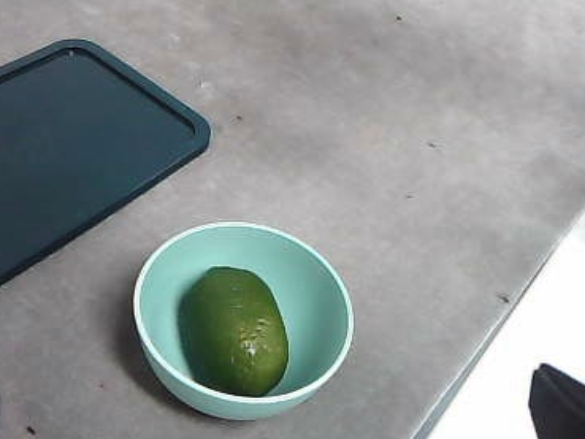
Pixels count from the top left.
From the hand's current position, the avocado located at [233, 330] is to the left.
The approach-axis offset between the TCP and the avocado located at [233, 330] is 24 cm.
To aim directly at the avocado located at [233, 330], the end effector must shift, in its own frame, down.
